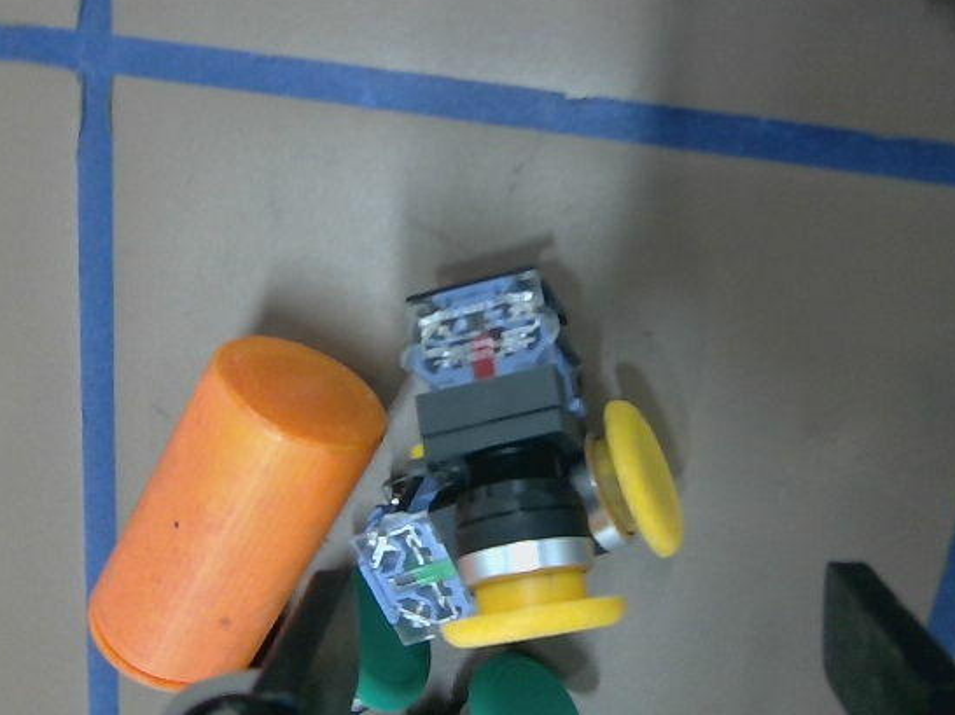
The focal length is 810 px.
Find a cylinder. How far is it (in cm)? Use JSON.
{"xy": [277, 436], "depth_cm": 18.3}
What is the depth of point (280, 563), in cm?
19.5
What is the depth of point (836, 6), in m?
0.188
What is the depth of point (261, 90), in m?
0.206
